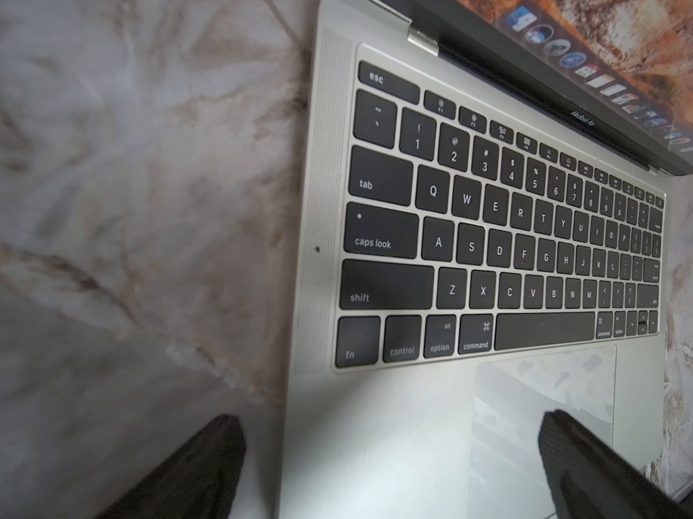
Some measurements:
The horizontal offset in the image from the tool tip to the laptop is 4.9 cm right.
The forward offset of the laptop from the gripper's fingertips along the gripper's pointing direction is 8.4 cm.
